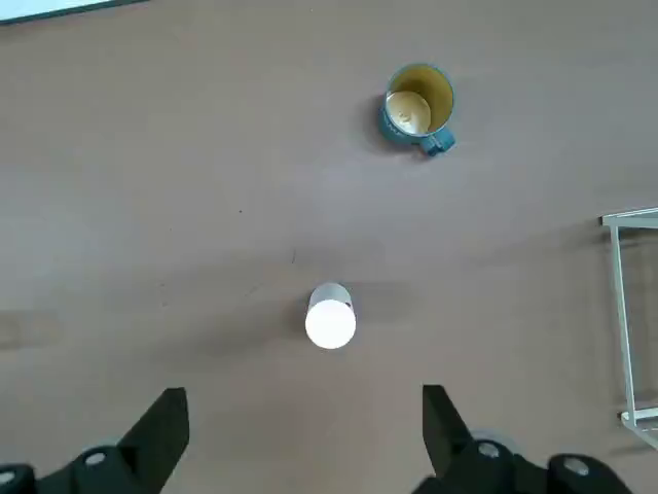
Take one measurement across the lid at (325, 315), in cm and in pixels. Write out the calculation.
True size ≈ 5.3 cm
Edges: (306, 315), (355, 315)
Size in pixels = 355 - 306 = 49 px
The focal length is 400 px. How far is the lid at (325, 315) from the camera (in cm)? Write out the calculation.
Depth = focal length * true size / size in pixels = 400 * 5.3 / 49 = 43.3 cm
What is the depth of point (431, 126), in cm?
52.5
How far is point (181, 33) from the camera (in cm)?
53.6
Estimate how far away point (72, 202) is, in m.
0.557
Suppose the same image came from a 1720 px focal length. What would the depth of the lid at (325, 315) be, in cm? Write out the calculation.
Depth = focal length * true size / size in pixels = 1720 * 5.3 / 49 = 186.0 cm
